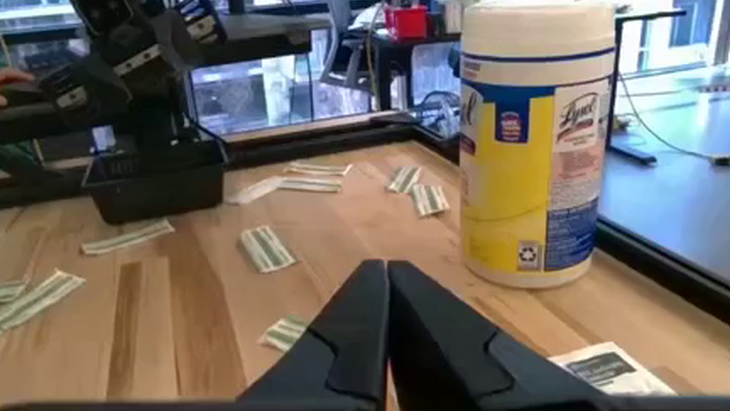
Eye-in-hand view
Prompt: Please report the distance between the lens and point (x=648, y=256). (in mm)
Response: 447 mm

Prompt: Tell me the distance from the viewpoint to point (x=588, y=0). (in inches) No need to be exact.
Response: 15 in

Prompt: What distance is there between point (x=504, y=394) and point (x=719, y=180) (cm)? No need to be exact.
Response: 327 cm

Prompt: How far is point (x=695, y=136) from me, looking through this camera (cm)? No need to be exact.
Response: 344 cm

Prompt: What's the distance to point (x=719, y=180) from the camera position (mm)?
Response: 2814 mm

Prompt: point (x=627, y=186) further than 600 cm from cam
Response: no

